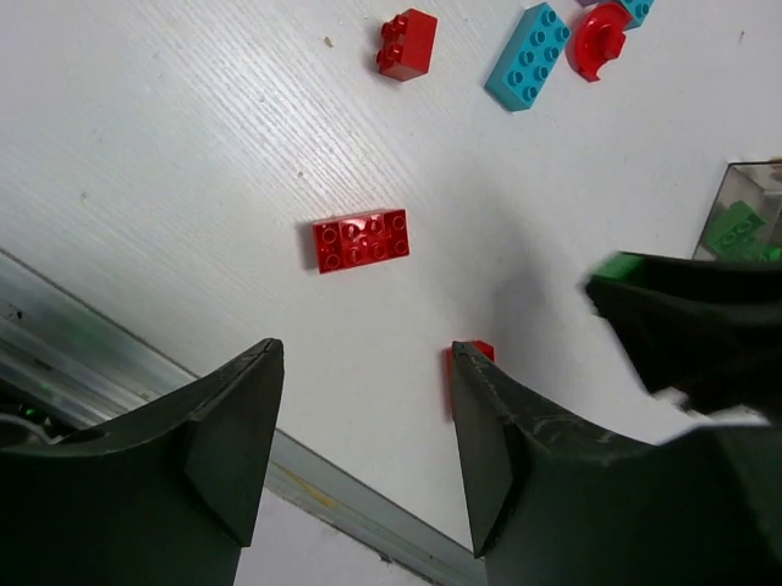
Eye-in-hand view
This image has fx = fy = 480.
**What's the actual width across the red eight-stud brick?
A. 2.4 in
B. 1.3 in**
B.

**i need the depth for the red eight-stud brick
A. 41.0 in
B. 22.2 in
C. 6.5 in
D. 12.0 in**
D.

